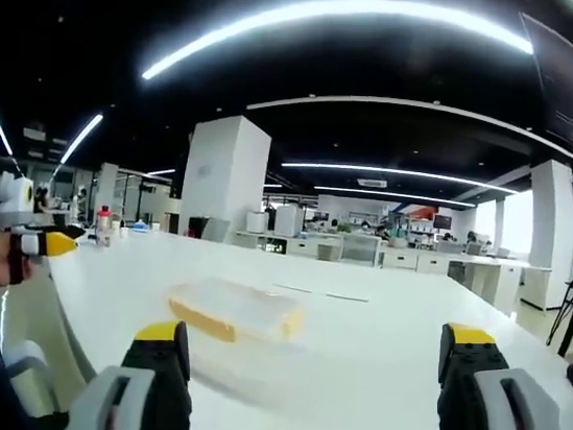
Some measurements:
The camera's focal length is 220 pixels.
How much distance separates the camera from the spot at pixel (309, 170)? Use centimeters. 573
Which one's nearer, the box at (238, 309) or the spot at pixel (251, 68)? box at (238, 309)
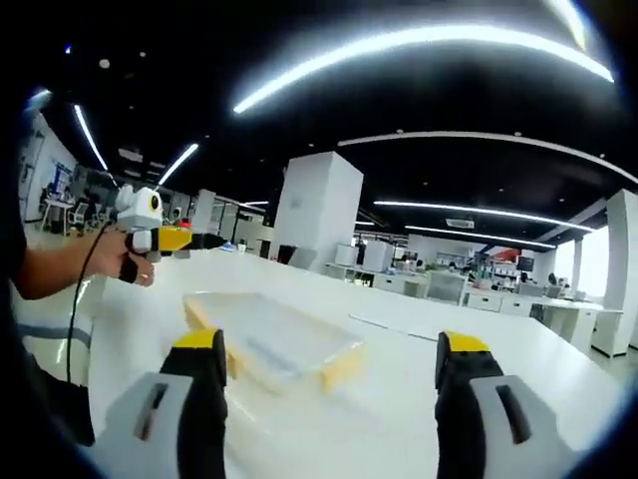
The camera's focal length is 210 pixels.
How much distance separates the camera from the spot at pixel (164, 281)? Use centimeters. 44
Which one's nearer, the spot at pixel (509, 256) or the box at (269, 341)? box at (269, 341)
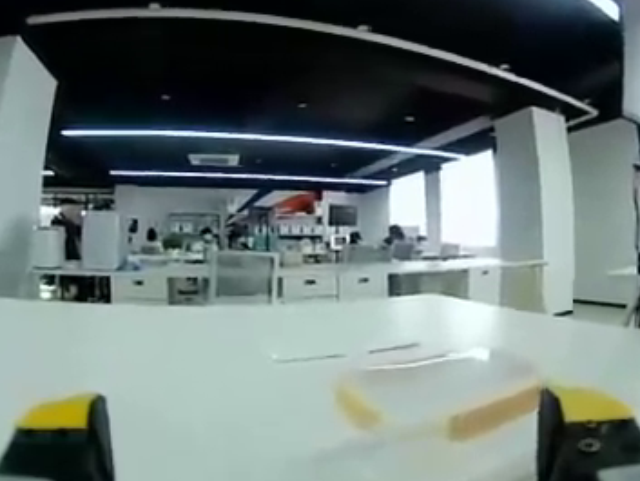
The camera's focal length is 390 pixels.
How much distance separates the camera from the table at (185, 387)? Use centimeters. 51
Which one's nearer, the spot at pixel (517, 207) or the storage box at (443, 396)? storage box at (443, 396)
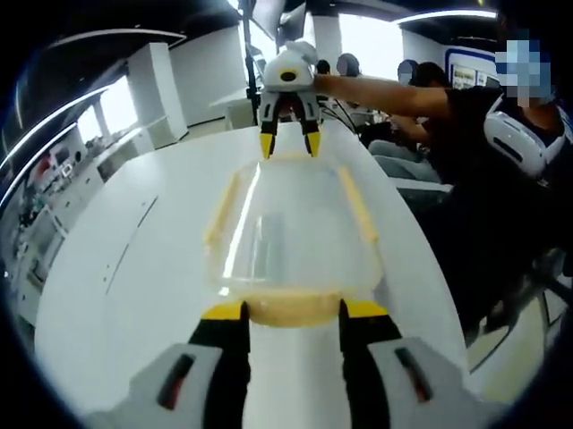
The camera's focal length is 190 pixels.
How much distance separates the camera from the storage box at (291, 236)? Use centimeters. 22
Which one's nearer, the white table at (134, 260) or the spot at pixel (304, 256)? spot at pixel (304, 256)
